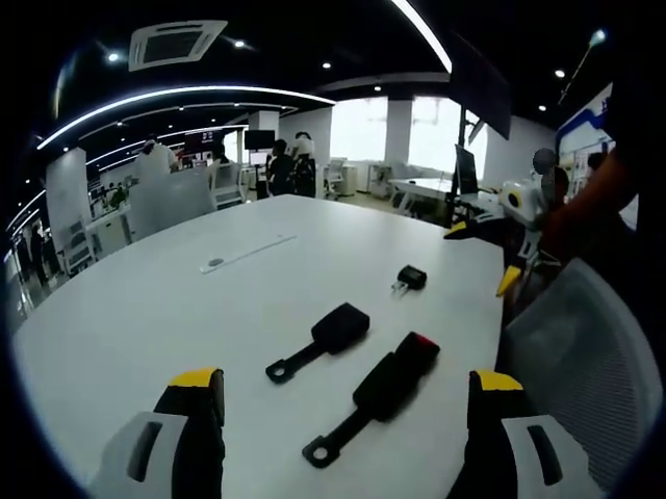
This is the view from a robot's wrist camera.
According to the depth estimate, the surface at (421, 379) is 24.0 cm from the camera.
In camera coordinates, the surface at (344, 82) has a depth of 357.8 cm.
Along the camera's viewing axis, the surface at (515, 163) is 277.4 cm out.
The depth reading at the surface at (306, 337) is 30.5 cm.
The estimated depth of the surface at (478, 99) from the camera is 62.6 cm.
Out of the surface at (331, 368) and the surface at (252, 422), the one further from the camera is the surface at (331, 368).
